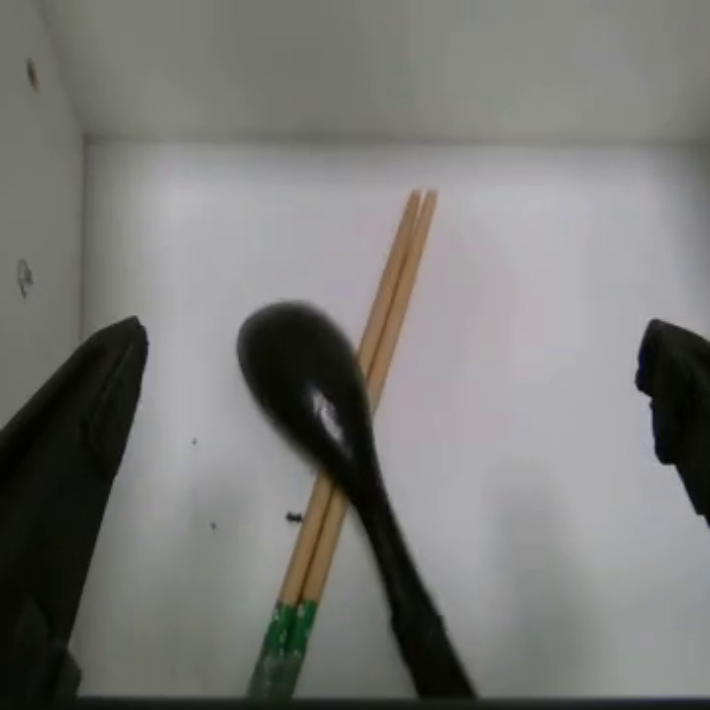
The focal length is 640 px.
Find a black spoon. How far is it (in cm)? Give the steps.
Position in the image: (296, 354)
Edge pixels: (266, 306), (443, 625)
Apparent span = sqrt((443 - 266)^2 + (625 - 306)^2) = 365 px
Physical span: about 12.5 cm
Distance = focal length * physical span / apparent span = 640 * 12.5 / 365 = 21.9 cm
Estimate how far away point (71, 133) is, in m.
0.229
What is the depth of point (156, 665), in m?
0.203
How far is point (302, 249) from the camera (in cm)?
25.1
